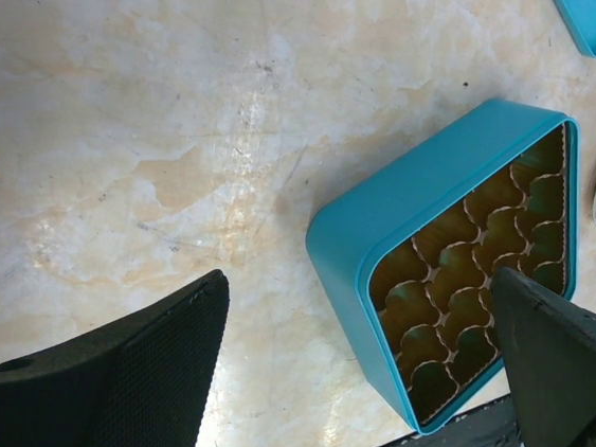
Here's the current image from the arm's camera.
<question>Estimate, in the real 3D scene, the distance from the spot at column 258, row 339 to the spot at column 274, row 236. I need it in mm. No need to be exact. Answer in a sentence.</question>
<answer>Between the spot at column 258, row 339 and the spot at column 274, row 236, the distance is 70 mm.</answer>
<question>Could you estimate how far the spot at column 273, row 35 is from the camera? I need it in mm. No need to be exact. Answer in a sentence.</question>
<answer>The camera is separated from the spot at column 273, row 35 by 222 mm.</answer>
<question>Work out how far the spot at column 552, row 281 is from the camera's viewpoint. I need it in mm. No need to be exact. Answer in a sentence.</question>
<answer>The estimated depth of the spot at column 552, row 281 from the camera is 351 mm.</answer>
